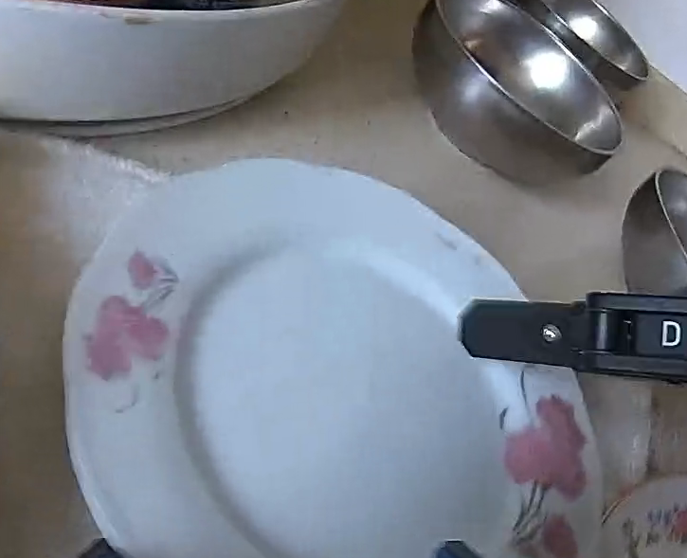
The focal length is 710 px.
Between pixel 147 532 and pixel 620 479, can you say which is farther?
pixel 620 479

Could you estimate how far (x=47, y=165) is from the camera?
0.195 meters

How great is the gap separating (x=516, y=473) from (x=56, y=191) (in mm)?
162

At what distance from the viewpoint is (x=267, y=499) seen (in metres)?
0.166

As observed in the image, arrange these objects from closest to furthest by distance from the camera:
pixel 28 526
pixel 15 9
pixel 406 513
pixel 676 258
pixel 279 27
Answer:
pixel 28 526
pixel 15 9
pixel 406 513
pixel 279 27
pixel 676 258

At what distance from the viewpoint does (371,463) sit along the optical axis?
0.615 ft

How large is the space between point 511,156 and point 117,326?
0.199m

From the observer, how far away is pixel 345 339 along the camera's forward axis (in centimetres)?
20.8

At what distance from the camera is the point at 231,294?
7.72 inches

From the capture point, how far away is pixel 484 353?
206 millimetres

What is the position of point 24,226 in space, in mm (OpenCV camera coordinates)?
(-86, -16, 179)

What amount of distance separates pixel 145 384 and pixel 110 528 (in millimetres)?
38

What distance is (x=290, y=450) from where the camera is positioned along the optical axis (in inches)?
6.97

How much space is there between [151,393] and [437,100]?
0.197m

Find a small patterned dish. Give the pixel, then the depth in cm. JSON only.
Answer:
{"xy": [679, 532], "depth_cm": 23.4}

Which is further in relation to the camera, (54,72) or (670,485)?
(670,485)

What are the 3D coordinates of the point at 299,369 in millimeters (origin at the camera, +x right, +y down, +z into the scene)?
(-12, 25, 193)

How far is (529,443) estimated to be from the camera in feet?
0.713
